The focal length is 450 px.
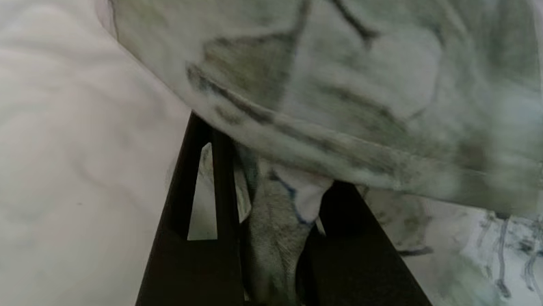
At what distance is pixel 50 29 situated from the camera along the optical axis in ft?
0.87

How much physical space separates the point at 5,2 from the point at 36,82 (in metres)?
0.07

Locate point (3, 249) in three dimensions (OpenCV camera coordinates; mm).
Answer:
(-141, 51, 218)

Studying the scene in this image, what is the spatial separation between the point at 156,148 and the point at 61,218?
0.06 meters

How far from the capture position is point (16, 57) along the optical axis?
255 mm

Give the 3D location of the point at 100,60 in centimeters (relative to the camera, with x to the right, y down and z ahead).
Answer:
(-10.5, -5.7, 25.9)

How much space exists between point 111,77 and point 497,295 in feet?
0.81

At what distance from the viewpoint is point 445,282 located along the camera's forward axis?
0.818ft

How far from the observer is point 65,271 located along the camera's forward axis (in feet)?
0.72

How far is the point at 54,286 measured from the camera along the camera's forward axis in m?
0.21

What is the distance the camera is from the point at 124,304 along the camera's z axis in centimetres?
21.7

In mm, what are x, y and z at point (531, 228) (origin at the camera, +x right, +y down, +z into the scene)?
(146, 42, 278)

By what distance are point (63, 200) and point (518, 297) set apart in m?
0.25

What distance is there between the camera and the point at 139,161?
9.65 inches

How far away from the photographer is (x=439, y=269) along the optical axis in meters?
0.25

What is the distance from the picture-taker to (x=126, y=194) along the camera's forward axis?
0.24m

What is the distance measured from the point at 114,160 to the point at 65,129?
36 millimetres

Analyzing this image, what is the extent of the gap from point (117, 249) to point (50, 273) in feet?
0.12
